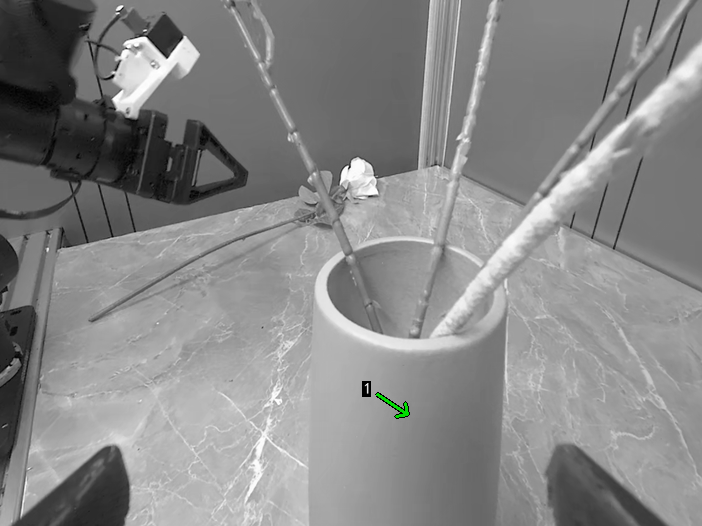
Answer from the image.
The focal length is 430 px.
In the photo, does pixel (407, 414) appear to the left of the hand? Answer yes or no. No.
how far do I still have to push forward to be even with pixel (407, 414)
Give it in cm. 4
